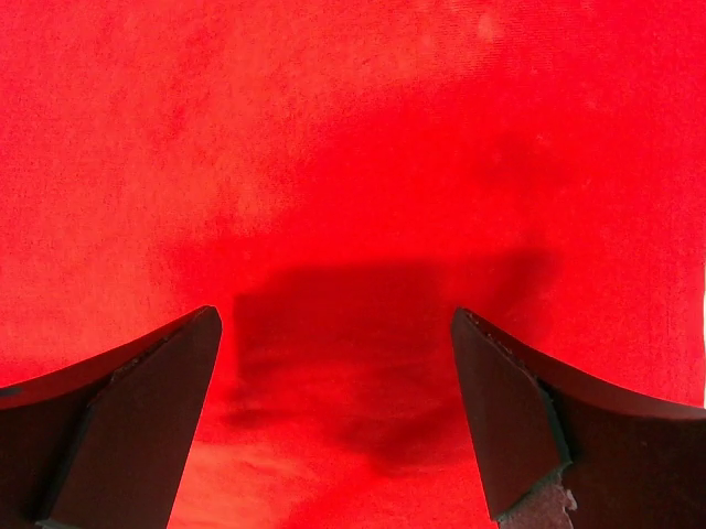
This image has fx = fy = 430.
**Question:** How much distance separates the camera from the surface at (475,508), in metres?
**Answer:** 0.172 m

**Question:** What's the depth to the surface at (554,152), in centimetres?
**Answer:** 12.9 cm

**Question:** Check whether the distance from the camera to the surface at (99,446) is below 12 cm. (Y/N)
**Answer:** Y

